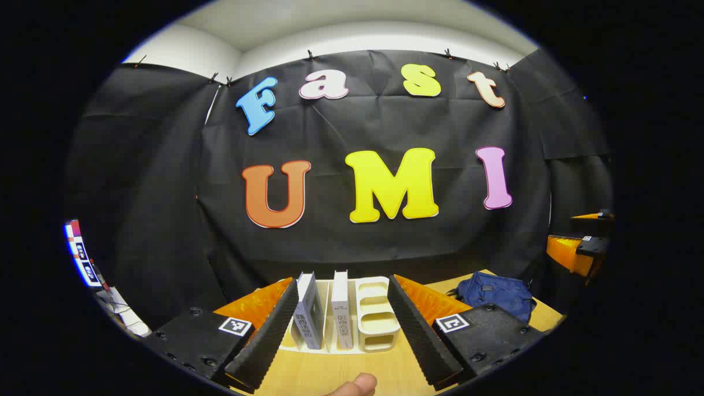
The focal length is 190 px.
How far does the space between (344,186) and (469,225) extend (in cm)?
53.8

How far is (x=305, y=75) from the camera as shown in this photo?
0.69 meters

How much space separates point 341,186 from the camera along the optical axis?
669mm

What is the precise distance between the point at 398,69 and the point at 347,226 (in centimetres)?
84.2

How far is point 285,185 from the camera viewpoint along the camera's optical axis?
67.7 cm

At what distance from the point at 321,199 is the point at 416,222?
1.195ft

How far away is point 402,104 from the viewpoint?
655mm

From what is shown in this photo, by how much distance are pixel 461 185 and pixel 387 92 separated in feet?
1.75

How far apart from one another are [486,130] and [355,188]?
0.67m

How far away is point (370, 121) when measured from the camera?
26.33 inches

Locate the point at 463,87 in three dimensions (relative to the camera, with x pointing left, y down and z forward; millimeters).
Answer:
(-552, -616, 620)

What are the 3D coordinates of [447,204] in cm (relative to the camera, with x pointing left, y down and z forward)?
(-37.2, 2.9, 64.6)

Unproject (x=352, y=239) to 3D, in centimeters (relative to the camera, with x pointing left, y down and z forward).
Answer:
(-0.4, 17.2, 66.1)

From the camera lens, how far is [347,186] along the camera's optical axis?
26.32 inches

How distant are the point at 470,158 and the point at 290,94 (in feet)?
2.79

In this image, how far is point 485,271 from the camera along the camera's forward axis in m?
0.63

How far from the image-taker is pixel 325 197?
2.188 feet

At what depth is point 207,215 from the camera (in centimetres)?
66.6
